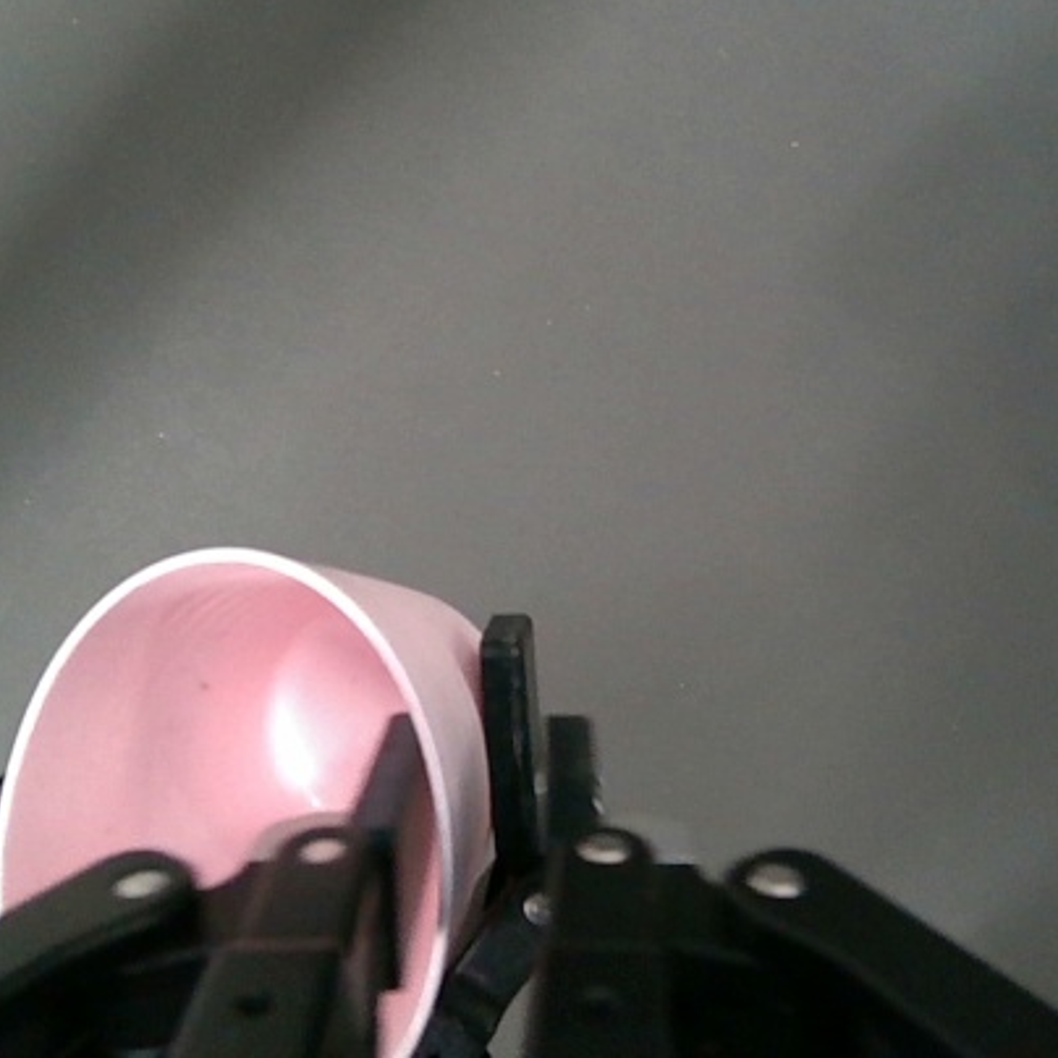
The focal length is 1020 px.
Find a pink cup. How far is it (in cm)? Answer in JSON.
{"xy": [216, 705], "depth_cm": 19.6}
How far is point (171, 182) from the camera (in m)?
0.576
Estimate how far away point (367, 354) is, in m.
0.591
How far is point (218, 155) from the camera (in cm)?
57.1
